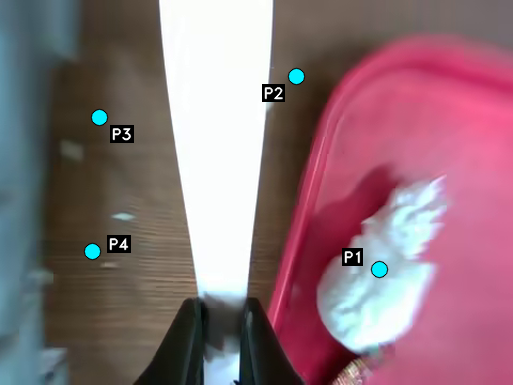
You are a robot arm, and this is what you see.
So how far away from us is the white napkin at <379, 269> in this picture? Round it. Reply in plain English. It's about 17 cm away.
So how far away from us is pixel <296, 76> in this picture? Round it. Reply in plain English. Roughly 17 cm.
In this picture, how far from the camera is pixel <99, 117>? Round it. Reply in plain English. The depth is 16 cm.
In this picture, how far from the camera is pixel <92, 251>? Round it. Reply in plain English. The camera is 17 cm from pixel <92, 251>.
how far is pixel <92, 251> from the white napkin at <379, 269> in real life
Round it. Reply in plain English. It comes to 14 cm.
